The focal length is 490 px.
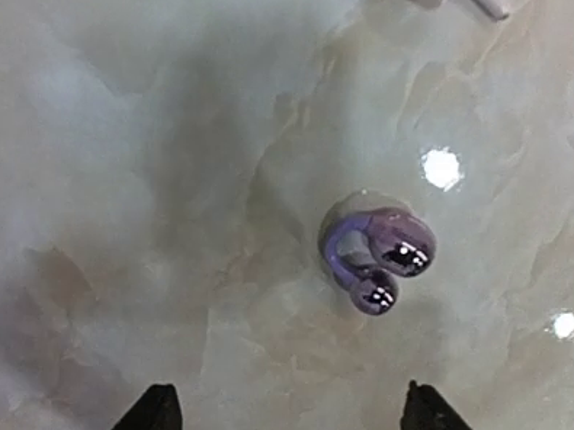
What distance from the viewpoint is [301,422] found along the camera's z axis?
0.157m

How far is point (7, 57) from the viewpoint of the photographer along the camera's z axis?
4.05 inches

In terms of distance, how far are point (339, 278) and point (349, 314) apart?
0.015 metres

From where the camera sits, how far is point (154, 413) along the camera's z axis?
85mm

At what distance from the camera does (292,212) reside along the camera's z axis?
126 mm

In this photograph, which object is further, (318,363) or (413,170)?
(318,363)

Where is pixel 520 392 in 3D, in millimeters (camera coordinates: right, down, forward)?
(87, 69, 165)

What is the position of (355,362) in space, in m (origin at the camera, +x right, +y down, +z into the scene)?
(0.021, 0.046, 0.148)

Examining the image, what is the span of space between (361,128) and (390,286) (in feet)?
0.139

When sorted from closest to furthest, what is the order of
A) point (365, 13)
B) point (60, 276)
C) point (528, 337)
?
1. point (365, 13)
2. point (60, 276)
3. point (528, 337)

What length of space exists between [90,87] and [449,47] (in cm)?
8.7

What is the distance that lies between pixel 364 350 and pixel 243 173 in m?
0.067

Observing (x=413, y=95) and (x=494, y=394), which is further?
(x=494, y=394)

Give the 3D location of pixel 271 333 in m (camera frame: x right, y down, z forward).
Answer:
(-0.005, 0.034, 0.140)

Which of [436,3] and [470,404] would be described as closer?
[436,3]

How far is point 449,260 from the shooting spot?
0.137 m

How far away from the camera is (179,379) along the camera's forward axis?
0.477ft

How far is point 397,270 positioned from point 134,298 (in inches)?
2.79

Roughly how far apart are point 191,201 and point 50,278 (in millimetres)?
48

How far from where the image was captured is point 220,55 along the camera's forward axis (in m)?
0.108

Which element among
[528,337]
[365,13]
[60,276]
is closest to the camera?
[365,13]

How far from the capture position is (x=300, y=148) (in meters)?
0.119

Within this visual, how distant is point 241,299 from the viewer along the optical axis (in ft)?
0.443
